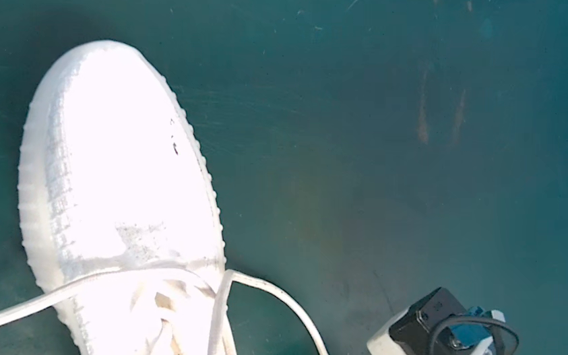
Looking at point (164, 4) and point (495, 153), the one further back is point (495, 153).
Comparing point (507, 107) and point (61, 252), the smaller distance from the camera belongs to point (61, 252).
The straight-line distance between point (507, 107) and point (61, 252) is 16.1 in.
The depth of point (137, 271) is 6.7 in.
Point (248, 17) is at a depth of 10.6 in.
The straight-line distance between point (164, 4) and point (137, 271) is 5.3 in.
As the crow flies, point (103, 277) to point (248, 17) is 6.6 in.
